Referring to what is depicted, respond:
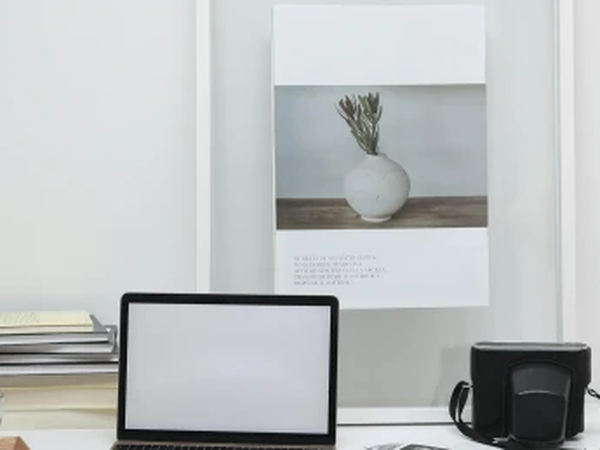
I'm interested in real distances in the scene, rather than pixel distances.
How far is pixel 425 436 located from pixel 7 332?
0.70 meters

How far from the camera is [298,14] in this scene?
200 cm

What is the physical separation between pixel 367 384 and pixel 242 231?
35 centimetres

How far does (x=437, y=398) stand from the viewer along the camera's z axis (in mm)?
2075

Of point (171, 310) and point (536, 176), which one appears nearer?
point (171, 310)

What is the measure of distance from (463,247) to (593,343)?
1.09 ft

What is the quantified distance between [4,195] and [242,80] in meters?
0.48

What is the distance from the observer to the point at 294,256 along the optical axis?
2000 millimetres

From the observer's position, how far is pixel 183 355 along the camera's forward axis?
1.77 metres

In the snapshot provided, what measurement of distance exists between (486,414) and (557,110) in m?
0.58

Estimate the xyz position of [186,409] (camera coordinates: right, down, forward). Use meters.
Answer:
(-0.18, 0.29, 1.76)

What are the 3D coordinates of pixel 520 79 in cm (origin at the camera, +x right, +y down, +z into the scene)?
(40, -27, 208)

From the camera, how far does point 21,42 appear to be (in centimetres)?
197

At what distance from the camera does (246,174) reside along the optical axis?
201 cm

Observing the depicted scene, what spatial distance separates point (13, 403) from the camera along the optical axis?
1810 millimetres

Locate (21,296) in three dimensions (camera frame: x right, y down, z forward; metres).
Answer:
(-0.50, 0.13, 2.00)

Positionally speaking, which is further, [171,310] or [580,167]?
[580,167]

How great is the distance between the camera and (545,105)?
82.3 inches

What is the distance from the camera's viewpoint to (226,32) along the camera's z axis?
1998mm

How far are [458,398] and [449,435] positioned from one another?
73 millimetres
